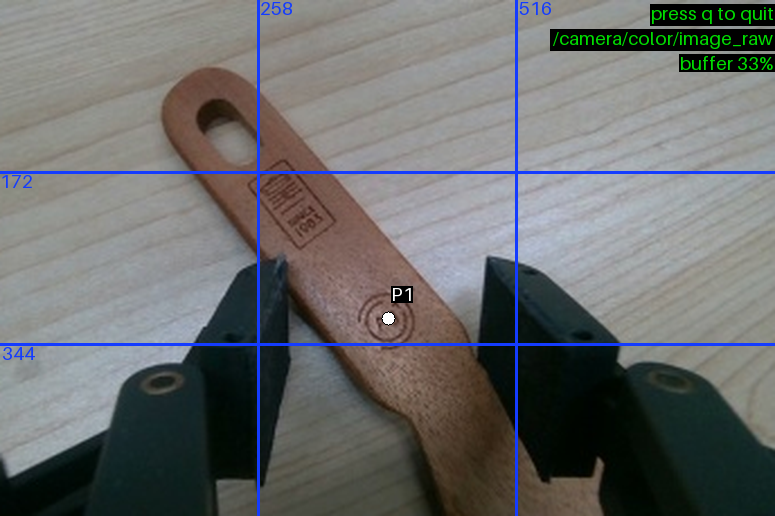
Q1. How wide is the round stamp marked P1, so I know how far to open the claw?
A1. Around 0.4 inches

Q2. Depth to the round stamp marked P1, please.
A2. Around 4.1 inches

